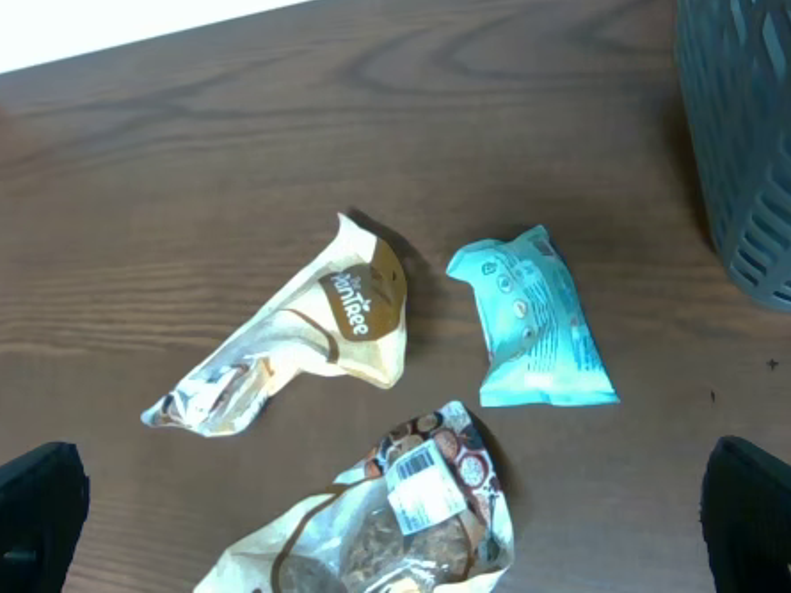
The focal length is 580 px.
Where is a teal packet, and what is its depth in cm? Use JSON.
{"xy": [544, 370], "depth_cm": 34.0}
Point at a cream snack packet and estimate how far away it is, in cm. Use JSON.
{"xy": [324, 329], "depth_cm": 38.1}
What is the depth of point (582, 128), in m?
0.427
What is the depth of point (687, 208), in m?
0.382
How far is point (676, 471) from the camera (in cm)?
33.2
